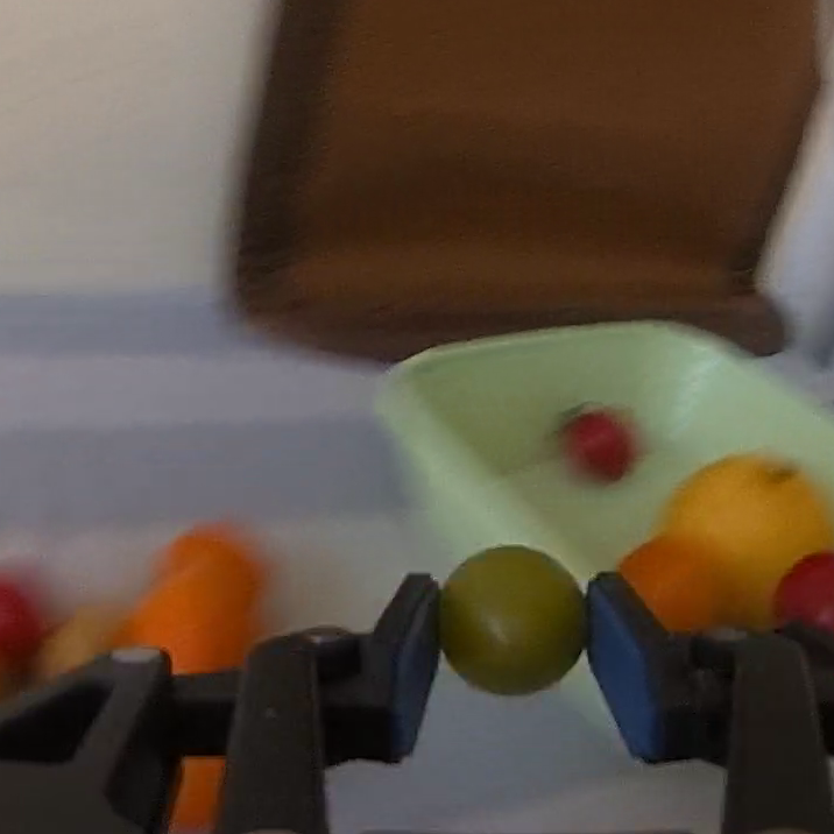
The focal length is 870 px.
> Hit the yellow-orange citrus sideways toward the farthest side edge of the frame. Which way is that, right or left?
left
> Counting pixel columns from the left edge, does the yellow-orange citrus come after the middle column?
yes
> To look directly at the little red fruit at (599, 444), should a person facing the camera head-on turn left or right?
left
